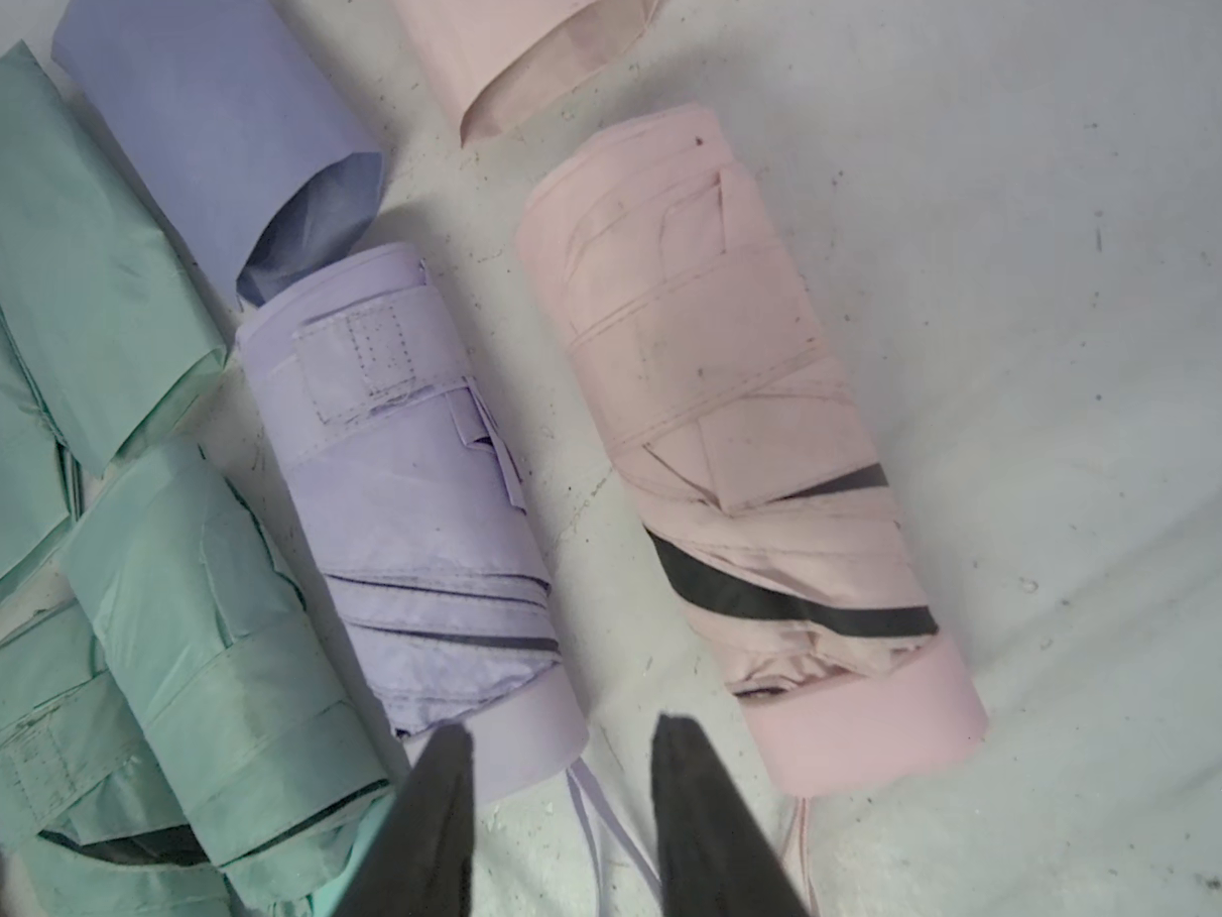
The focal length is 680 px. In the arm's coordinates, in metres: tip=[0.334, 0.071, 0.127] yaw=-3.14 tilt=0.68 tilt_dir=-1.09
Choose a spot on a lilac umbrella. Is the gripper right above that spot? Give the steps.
Lilac umbrella: pixel (399, 491)
Where the gripper would land: (697, 610)
Error right in the image ≈ -0.079 m
Error up in the image ≈ 0.032 m
Image right, in the arm's axes = (cos(yaw), sin(yaw)) = (cos(-3.14), sin(-3.14)) = (-1.000, -0.002)
Image up, in the arm's axes = (-sin(yaw), cos(yaw)) = (0.002, -1.000)
Move = error right · image right + error up · image up = -0.079 · (-1.000, -0.002) + 0.032 · (0.002, -1.000) = (0.079, -0.032) m
New position = tip + move = (0.334, 0.071) + (0.079, -0.032) = (0.413, 0.039) m
Distance to move = √(0.079² + (-0.032)²) = 0.085 m
Lined up (within 0.02 m)? 0.085 ≥ 0.02, so no
